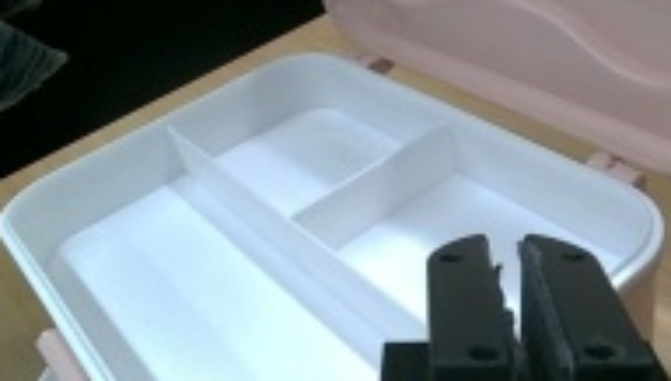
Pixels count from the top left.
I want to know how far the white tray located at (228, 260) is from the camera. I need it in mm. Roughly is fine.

296

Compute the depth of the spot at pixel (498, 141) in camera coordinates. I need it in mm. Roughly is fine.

271

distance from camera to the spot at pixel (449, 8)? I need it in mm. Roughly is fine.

302

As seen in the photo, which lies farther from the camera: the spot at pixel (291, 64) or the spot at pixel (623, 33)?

spot at pixel (291, 64)

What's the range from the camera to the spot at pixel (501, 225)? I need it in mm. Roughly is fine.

267

